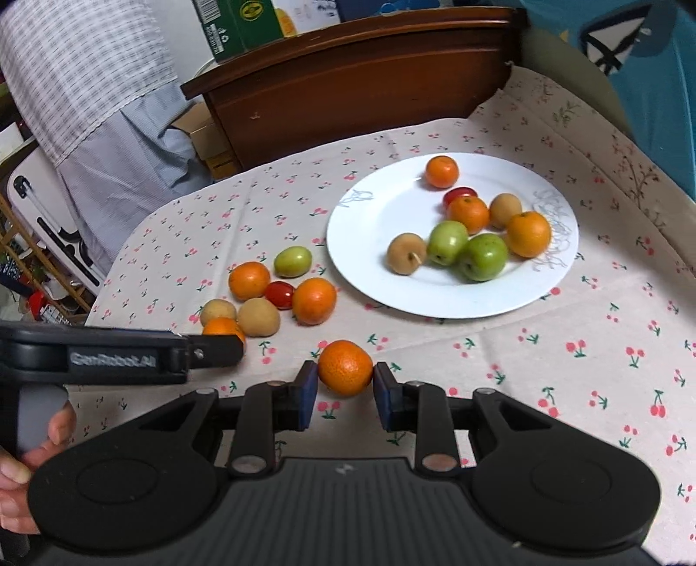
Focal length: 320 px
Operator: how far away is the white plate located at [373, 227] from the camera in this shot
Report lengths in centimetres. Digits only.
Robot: 27.0
